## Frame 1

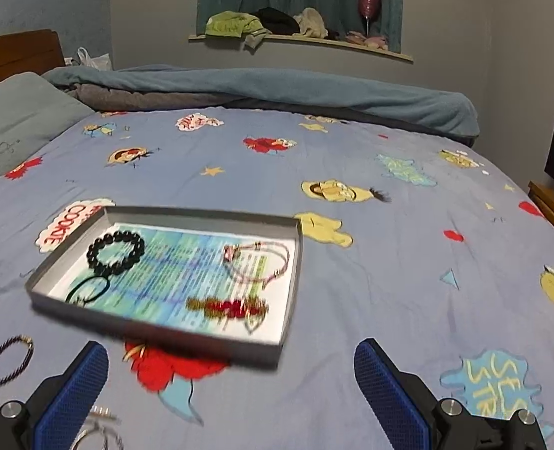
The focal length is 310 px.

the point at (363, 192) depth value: 552mm
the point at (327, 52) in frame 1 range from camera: 1957mm
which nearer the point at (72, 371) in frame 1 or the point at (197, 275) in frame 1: the point at (72, 371) in frame 1
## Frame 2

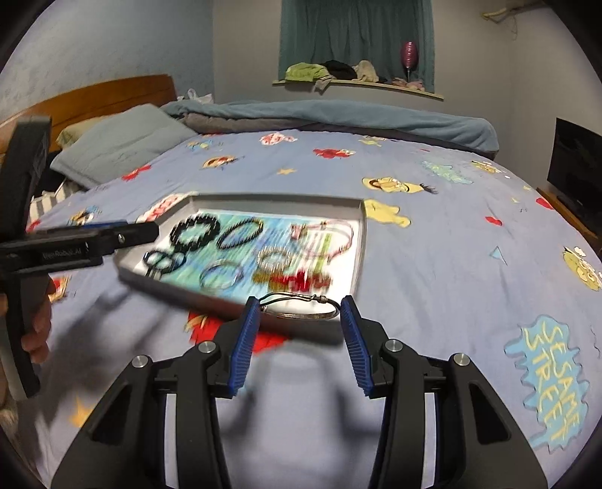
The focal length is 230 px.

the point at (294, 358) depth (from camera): 161mm
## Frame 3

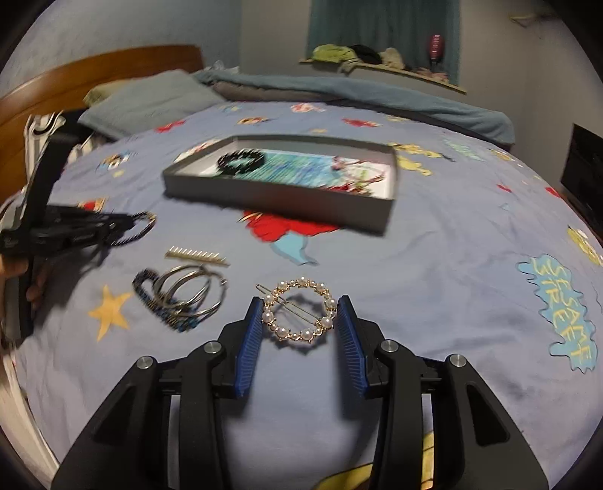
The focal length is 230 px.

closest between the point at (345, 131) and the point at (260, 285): the point at (260, 285)
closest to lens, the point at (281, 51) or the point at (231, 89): the point at (231, 89)
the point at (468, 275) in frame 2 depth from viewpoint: 213mm
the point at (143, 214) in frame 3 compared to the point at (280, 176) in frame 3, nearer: the point at (143, 214) in frame 3
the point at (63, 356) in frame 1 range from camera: 225mm
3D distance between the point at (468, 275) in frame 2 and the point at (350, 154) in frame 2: 531mm
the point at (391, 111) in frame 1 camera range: 1020mm
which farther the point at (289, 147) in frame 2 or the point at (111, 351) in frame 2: the point at (289, 147) in frame 2
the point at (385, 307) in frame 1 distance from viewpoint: 311mm
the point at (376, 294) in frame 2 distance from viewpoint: 210mm
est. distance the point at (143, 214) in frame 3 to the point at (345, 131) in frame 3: 510mm
